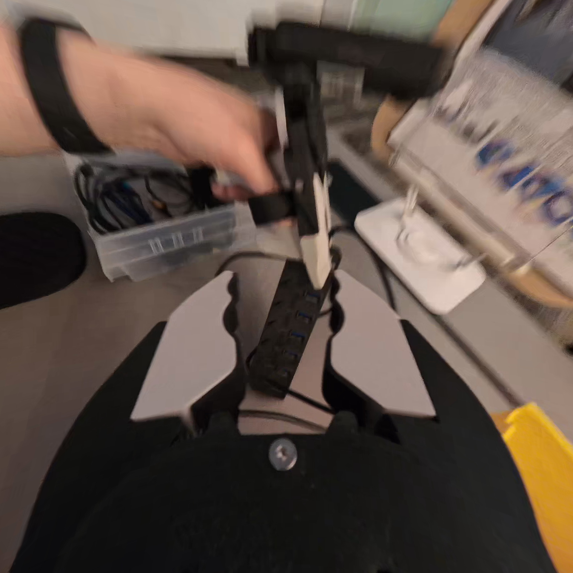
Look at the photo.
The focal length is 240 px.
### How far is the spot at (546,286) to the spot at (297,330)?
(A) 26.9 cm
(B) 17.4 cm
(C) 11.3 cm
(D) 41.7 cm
A

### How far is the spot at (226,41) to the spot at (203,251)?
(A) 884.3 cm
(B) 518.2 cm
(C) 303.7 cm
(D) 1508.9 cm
C

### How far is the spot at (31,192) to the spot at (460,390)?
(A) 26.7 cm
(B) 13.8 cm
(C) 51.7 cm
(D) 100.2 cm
C

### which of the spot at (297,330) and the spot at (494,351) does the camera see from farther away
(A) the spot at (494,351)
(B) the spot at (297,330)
A

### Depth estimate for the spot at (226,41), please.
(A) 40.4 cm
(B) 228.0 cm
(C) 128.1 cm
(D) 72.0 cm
B

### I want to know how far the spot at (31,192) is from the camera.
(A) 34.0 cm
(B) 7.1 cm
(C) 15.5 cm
A

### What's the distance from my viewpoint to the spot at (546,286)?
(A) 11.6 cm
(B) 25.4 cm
B

